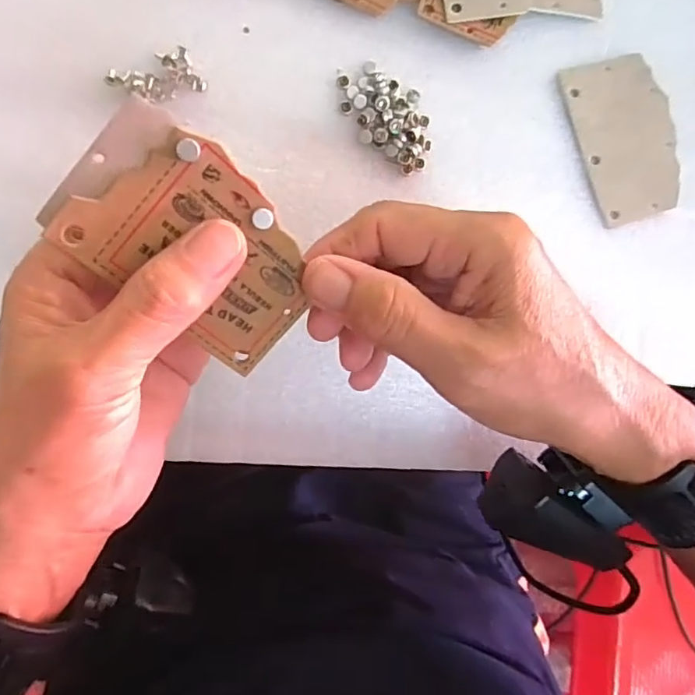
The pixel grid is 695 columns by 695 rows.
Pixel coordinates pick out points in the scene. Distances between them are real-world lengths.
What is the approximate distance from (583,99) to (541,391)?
0.630ft

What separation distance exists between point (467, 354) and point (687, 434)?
8.6 cm

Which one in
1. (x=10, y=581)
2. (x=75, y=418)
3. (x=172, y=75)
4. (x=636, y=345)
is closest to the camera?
(x=75, y=418)

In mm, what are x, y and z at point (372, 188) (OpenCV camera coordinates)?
(12, -78, 275)

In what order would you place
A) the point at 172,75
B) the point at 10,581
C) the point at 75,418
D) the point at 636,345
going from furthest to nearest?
the point at 636,345 → the point at 172,75 → the point at 10,581 → the point at 75,418

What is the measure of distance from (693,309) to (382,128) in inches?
7.53

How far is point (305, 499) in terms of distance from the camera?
0.422m

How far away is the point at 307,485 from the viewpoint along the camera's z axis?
42.4 cm

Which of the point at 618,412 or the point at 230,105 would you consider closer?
the point at 618,412

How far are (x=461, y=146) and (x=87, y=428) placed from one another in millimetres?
218

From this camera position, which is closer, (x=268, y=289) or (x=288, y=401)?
(x=268, y=289)

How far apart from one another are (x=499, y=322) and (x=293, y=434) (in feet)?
0.406

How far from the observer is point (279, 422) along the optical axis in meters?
0.266

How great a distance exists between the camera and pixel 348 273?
185 mm

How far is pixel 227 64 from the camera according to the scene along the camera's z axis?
0.885 feet

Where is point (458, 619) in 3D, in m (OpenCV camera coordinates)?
(0.064, 0.157, 0.323)

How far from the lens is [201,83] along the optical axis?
0.872 ft

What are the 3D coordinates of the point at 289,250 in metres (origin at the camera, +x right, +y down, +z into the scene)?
(-0.020, -0.033, 0.190)

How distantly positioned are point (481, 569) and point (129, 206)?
1.201ft

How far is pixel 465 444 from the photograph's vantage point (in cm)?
27.7

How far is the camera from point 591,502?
0.230 m

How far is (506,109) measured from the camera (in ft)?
0.939

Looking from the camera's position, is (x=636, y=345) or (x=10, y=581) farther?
(x=636, y=345)
